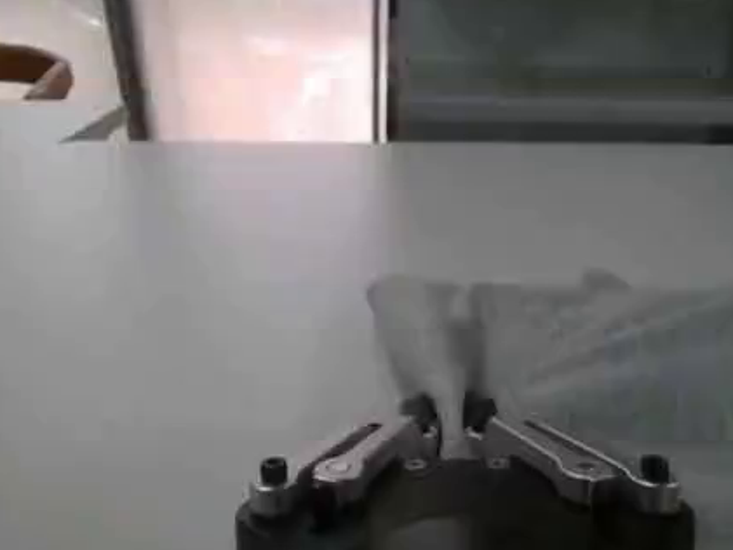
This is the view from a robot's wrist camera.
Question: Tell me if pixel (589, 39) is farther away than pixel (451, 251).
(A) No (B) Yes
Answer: B

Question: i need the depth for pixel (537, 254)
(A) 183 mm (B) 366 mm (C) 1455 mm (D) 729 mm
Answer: B

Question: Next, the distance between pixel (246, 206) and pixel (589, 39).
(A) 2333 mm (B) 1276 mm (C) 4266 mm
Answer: B

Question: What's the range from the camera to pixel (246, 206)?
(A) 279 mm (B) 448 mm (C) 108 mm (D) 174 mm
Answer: B

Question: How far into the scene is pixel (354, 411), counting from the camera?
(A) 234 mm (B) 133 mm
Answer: A

